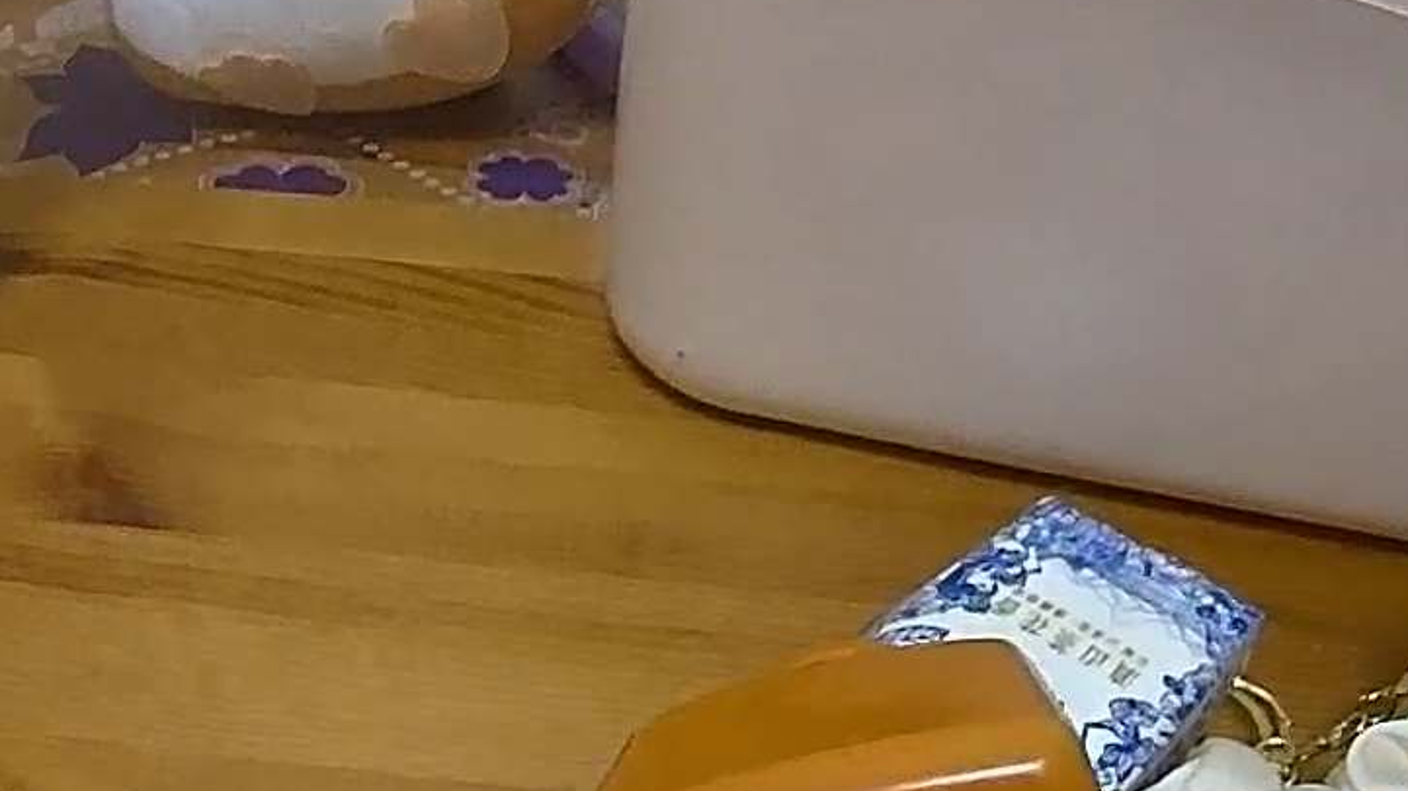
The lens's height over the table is 172 mm.
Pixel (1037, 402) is 24 mm above the table.
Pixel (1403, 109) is 104 mm above the table.
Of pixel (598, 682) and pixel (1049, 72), pixel (598, 682) is lower.
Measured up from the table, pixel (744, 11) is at 91 mm.
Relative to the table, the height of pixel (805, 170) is 64 mm.
